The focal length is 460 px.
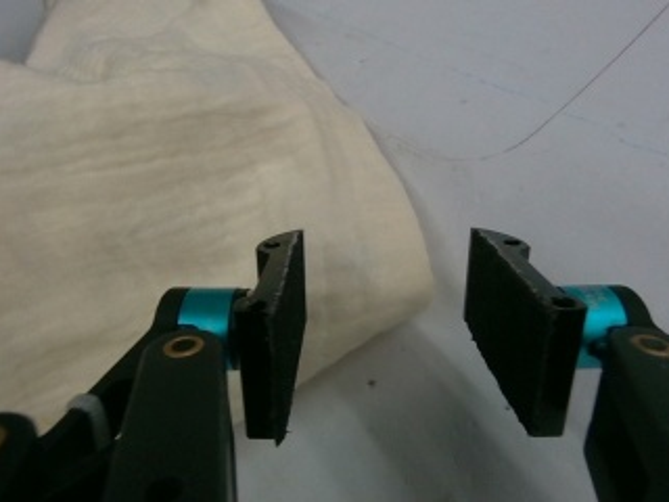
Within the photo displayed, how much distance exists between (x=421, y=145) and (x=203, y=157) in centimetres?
7.1

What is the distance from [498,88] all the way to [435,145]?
30 millimetres

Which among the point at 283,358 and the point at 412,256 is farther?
the point at 412,256

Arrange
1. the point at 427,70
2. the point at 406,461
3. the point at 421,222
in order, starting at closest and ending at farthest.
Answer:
the point at 406,461, the point at 421,222, the point at 427,70

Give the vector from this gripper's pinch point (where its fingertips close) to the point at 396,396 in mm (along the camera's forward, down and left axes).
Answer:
(3, 29, -6)

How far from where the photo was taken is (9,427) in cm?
5.4

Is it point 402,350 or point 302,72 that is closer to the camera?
point 402,350

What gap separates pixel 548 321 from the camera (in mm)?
67

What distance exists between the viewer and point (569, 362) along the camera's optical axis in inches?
2.67

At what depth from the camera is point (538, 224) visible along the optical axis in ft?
0.412

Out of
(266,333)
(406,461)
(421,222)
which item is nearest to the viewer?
(266,333)

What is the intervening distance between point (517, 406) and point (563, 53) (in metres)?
0.129

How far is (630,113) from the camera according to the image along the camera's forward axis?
13.3 cm

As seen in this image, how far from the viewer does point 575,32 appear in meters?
0.155

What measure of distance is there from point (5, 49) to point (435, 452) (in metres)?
0.390

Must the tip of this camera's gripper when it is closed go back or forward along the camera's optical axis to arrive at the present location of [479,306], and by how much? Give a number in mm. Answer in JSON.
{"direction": "back", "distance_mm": 20}

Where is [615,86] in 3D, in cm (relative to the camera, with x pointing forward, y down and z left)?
(13.9, -5.1, -8.7)

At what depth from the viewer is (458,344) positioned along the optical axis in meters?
0.117

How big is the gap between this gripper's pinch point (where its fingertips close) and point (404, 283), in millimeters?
12

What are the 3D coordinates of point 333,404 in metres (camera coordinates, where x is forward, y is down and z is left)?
(0.120, 0.041, 0.000)

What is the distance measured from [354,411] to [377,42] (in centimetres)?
14.4

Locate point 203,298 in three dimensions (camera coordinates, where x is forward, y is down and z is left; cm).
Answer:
(7.9, 0.8, 2.3)

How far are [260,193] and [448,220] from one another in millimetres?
56

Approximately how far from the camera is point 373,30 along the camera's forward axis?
189 mm

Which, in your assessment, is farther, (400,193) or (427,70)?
(427,70)

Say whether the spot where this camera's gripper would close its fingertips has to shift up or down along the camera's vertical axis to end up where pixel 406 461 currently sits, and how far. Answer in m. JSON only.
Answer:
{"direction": "down", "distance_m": 0.042}

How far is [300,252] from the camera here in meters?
0.095
